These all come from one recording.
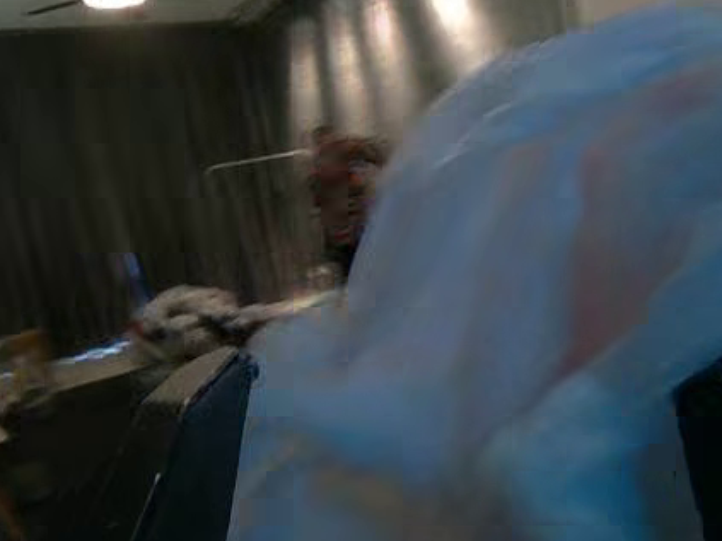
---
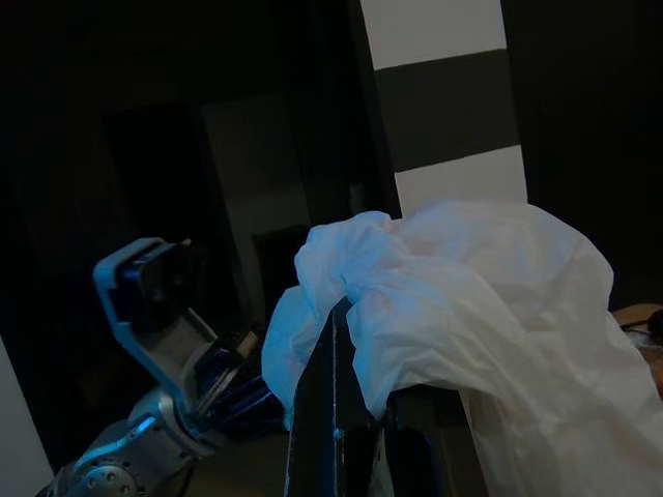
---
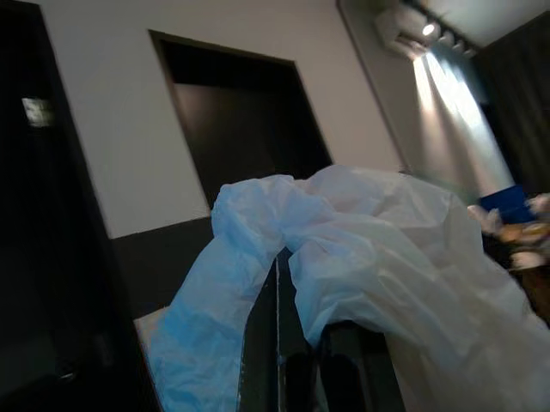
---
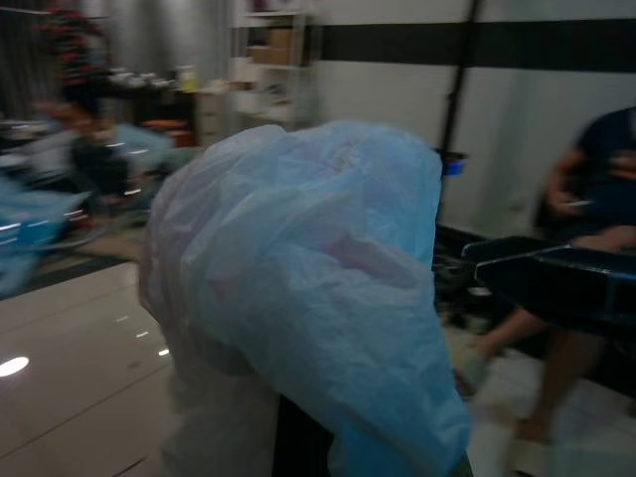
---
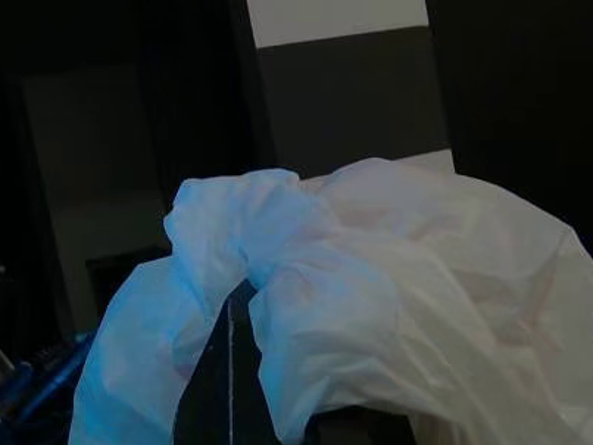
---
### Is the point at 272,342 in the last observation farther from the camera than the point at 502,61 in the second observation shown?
no

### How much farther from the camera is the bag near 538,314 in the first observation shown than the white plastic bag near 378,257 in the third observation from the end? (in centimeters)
3.9 centimeters

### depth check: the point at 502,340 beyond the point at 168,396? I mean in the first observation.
yes

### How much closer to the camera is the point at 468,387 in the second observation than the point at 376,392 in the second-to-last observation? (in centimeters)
3.1 centimeters

